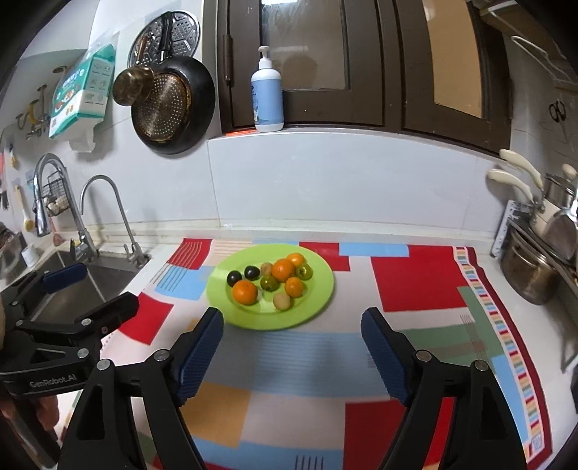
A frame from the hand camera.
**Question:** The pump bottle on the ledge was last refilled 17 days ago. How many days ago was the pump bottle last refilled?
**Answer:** 17 days ago

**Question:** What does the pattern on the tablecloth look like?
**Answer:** It is a patchwork of colored blocks, including red, blue, tan and green.

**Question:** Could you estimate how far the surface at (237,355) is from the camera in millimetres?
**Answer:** 269 millimeters

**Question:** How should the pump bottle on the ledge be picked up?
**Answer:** Grip it around its body and keep it upright, without pressing the pump.

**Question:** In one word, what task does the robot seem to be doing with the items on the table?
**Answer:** Sorting

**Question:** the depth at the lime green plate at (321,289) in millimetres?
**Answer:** 354 millimeters

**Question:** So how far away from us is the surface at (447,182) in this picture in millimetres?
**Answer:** 376 millimeters

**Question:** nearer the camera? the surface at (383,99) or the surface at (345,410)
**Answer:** the surface at (345,410)

